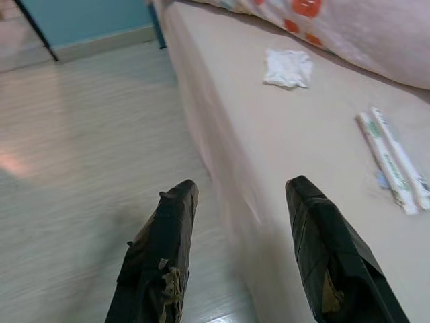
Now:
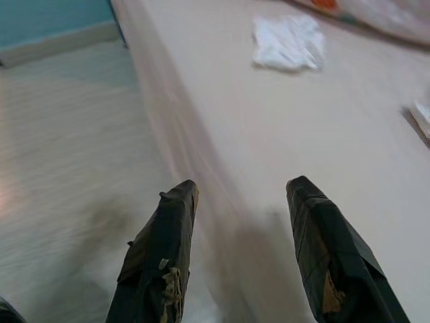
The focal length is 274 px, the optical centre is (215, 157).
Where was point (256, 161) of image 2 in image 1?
[260, 144]
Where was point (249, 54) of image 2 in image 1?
[260, 75]
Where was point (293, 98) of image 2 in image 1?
[287, 107]
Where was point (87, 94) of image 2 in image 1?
[128, 89]
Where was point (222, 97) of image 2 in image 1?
[242, 104]
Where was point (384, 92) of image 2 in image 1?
[346, 105]
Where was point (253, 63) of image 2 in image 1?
[263, 82]
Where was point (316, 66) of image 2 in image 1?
[305, 86]
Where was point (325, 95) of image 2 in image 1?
[308, 105]
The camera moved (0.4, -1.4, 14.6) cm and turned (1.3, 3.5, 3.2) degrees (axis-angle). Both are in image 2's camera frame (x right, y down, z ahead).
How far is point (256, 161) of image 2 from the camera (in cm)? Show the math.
In image 1: (260, 144)
Lens distortion: small
With the camera's turn undone = (260, 144) rotated by (-1.3, -3.5, -3.2) degrees = (242, 148)
Disparity in x = 242 − 256 = -14 px
Pixels from centre = 242 − 215 = 27 px
Depth = (focal length × move right − pixels from centre × move ahead) / disparity = (274 × 0.4 − 27 × 14.6) / (-14) = (109.6 − 394.2) / (-14) = -284.6 / (-14) = 20.3 cm
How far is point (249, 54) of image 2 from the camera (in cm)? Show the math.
In image 1: (260, 75)
Lens distortion: small
With the camera's turn undone = (260, 75) rotated by (-1.3, -3.5, -3.2) degrees = (238, 80)
Disparity in y = 80 − 54 = 26 px
Pixels from centre = 80 − 157 = -77 px
Depth = (focal length × move down − pixels from centre × move ahead) / disparity = (274 × (-1.4) − (-77) × 14.6) / 26 = (-383.6 − (-1124.2)) / 26 = 740.6 / 26 = 28.5 cm
